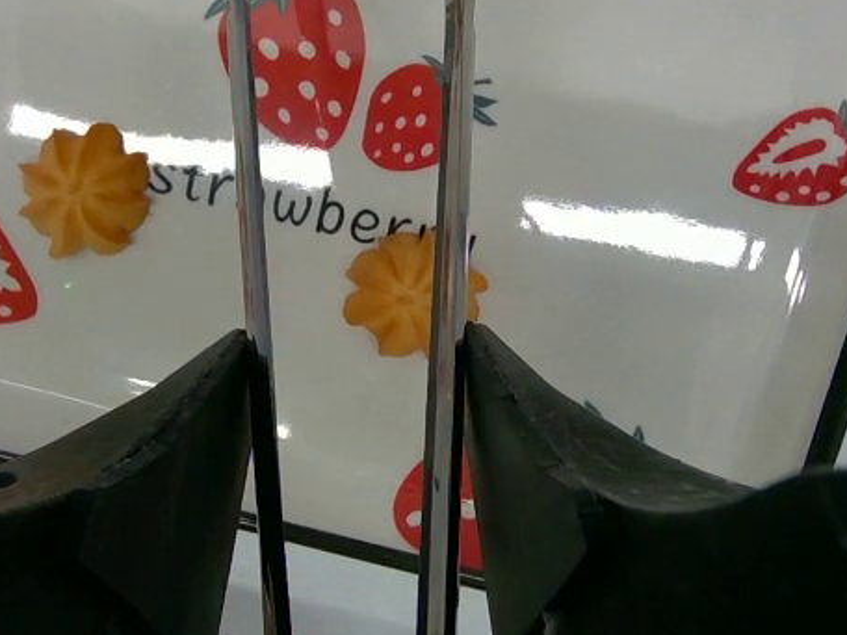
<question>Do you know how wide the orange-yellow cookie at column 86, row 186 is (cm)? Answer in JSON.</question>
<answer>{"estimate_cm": 4.0}</answer>
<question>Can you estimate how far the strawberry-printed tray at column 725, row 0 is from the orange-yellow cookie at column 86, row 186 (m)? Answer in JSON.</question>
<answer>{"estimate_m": 0.208}</answer>
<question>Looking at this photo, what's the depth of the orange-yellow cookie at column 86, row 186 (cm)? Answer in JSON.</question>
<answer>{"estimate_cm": 23.4}</answer>
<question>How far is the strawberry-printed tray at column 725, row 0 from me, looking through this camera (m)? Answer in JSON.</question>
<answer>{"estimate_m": 0.224}</answer>
